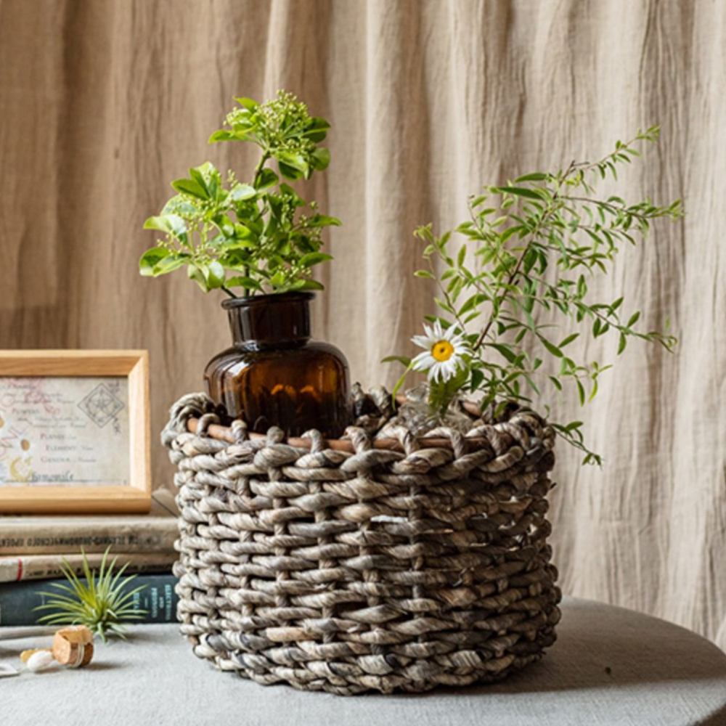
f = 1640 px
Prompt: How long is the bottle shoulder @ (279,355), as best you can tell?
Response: 9.6 centimetres.

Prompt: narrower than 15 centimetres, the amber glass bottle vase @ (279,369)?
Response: Yes.

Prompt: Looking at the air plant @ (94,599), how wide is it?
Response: 8.4 centimetres.

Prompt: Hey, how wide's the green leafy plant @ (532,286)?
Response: 20.8 centimetres.

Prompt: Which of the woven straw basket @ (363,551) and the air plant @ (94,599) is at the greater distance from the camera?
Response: The air plant.

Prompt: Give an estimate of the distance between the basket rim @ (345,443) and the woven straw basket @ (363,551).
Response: 7.0 centimetres.

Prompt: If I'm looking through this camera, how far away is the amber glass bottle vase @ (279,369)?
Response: 114.4 centimetres.

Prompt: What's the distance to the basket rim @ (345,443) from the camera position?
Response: 105.1 centimetres.

